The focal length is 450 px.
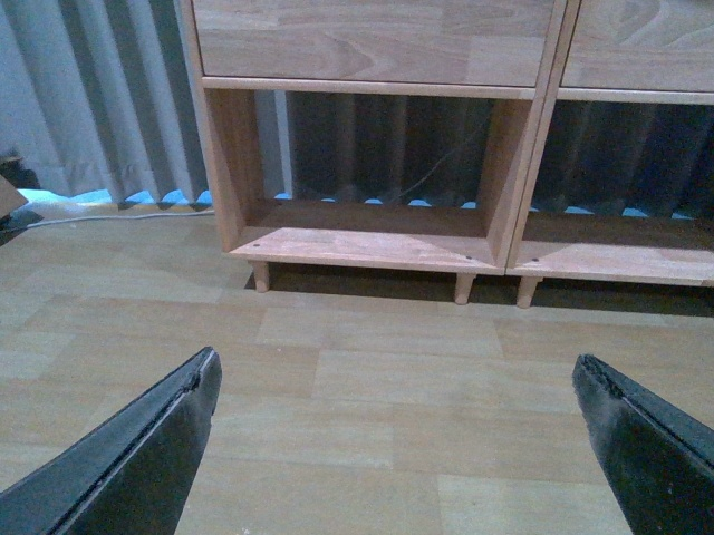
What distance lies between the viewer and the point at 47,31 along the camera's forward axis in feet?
3.38

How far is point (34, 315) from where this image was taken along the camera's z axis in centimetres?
94.3

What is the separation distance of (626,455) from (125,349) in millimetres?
935

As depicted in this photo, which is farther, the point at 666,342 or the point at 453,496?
the point at 666,342

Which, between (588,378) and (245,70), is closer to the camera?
(588,378)

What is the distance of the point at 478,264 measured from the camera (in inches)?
36.93

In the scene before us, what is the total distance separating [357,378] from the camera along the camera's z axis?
0.81m

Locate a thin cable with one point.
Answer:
[425,178]

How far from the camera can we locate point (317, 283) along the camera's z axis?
1.06 meters

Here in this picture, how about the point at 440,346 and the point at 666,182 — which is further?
the point at 666,182

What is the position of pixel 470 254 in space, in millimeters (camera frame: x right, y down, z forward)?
(247, -42, 968)

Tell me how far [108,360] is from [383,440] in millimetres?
541

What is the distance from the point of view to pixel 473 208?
115.6cm

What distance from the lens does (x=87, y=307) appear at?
975mm

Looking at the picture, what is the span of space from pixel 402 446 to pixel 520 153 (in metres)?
0.54

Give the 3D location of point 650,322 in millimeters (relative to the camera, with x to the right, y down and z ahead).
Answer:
(637, 106, 955)

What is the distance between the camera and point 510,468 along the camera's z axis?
668mm

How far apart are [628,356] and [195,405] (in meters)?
0.97
